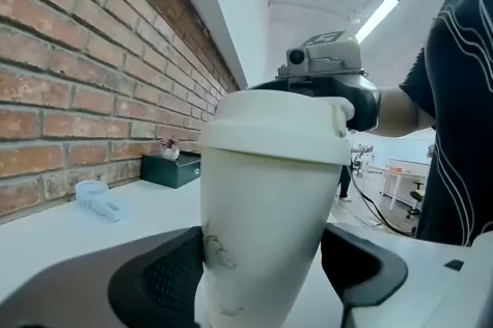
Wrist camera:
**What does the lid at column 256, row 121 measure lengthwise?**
5.8 centimetres.

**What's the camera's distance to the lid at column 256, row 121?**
About 5.5 centimetres.

